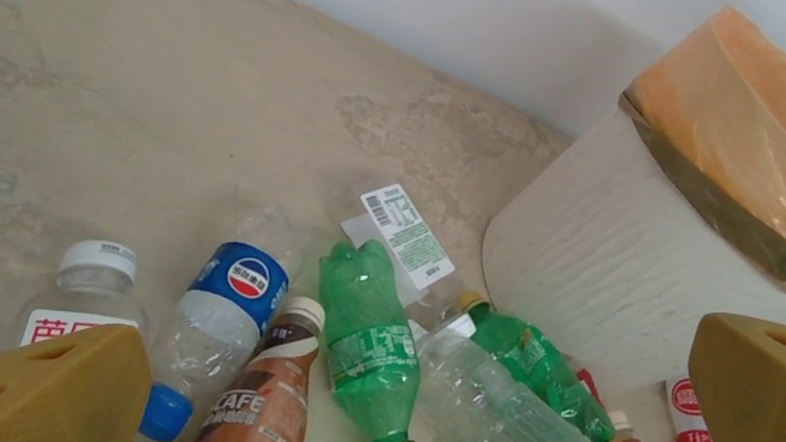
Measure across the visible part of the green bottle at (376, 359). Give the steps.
True span ≈ 6.1 cm
Endpoints: (329, 369), (416, 352)
Span in the image = √((416 - 329)² + (369 - 352)²) = 89 px
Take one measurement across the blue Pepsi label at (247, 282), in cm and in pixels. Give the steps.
True span ≈ 5.2 cm
Endpoints: (209, 261), (280, 301)
Span in the image = √((280 - 209)² + (301 - 261)²) = 81 px
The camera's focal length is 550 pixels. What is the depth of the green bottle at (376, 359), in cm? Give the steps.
Depth = focal length × true span / span in the image = 550 × 6.1 / 89 = 37.7 cm
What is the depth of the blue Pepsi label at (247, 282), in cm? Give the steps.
Depth = focal length × true span / span in the image = 550 × 5.2 / 81 = 35.3 cm
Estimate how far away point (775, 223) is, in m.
0.348
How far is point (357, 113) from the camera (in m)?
0.593
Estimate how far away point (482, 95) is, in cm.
77.6
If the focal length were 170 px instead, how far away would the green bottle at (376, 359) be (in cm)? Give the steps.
Depth = focal length × true span / span in the image = 170 × 6.1 / 89 = 11.7 cm
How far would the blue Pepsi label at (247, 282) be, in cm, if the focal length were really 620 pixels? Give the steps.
Depth = focal length × true span / span in the image = 620 × 5.2 / 81 = 39.8 cm
